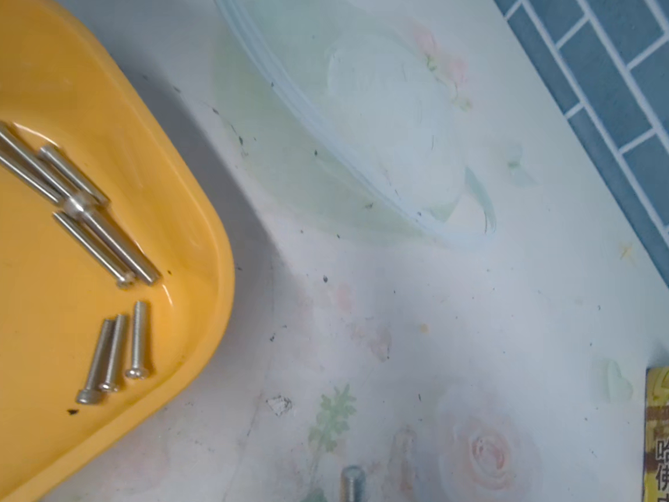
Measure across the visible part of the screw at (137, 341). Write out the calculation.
Actual size ≈ 3.5 cm
Opposite edges: (137, 301), (137, 378)
Size in pixels = 378 − 301 = 77 px
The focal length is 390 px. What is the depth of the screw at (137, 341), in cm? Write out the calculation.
Distance = focal length × actual size ÷ size in pixels = 390 × 3.5 ÷ 77 = 17.7 cm
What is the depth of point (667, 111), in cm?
38.7
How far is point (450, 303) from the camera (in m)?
0.283
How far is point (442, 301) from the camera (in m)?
0.281
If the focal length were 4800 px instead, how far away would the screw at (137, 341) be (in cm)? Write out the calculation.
Distance = focal length × actual size ÷ size in pixels = 4800 × 3.5 ÷ 77 = 218.2 cm
